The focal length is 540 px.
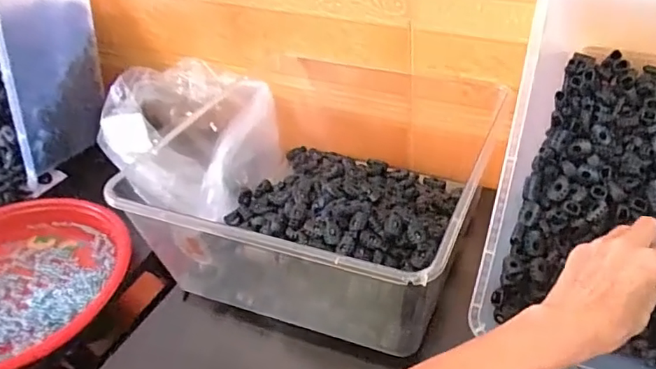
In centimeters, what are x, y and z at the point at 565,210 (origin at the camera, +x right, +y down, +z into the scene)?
(20.5, 2.2, 44.6)

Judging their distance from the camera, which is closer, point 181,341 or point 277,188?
point 181,341

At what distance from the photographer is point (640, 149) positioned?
46.3cm

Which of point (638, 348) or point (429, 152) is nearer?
point (638, 348)

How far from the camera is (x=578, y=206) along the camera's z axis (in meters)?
0.44

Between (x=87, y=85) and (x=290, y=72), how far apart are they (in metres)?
0.30

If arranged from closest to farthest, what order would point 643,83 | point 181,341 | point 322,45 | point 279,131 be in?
point 643,83 < point 181,341 < point 322,45 < point 279,131

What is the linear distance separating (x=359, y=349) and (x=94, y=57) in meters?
0.57

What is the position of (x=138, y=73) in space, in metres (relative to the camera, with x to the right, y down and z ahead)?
(-0.247, -0.146, 0.758)

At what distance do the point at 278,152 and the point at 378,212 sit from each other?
0.25 metres

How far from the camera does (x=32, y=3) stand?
70.9 centimetres

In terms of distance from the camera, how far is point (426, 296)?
489 mm

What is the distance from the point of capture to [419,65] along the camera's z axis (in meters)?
0.62

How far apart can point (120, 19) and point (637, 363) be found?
0.78 m

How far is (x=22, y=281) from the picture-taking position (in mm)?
627

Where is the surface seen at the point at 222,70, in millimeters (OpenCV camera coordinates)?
(-138, -151, 751)

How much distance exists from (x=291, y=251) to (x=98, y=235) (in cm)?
34.0

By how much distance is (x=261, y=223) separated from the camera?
594 mm

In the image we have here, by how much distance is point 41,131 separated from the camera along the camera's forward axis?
0.74m

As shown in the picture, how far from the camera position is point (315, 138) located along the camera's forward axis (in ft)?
2.42

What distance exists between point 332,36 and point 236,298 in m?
0.32

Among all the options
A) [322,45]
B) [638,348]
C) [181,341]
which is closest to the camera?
[638,348]

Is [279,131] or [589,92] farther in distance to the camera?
[279,131]
